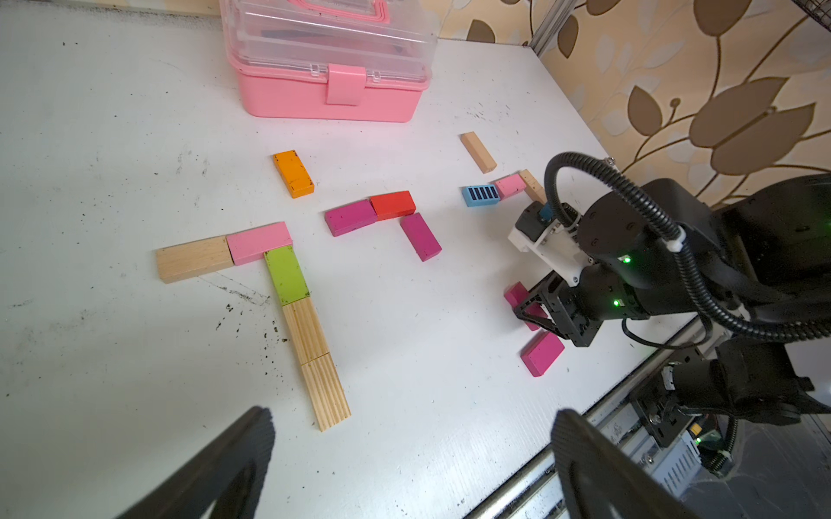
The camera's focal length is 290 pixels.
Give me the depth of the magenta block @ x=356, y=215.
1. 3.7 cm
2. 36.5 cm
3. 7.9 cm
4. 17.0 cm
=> 2
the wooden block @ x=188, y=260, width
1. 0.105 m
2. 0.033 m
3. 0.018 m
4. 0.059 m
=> 2
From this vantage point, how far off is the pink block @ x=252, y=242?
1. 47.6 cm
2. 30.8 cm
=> 2
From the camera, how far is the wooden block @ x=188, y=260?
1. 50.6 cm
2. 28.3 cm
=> 2
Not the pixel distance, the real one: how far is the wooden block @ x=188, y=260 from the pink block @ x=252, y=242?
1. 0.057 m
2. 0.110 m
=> 1
